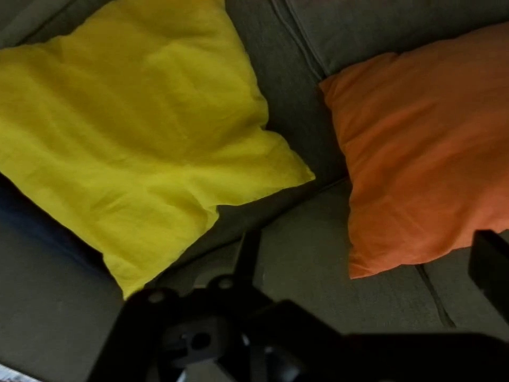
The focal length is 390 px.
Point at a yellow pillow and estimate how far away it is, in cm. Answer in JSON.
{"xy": [113, 114], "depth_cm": 54.5}
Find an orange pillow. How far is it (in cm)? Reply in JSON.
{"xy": [483, 149], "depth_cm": 52.9}
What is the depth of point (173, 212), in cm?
62.1
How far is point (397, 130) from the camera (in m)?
0.594
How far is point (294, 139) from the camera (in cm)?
77.6
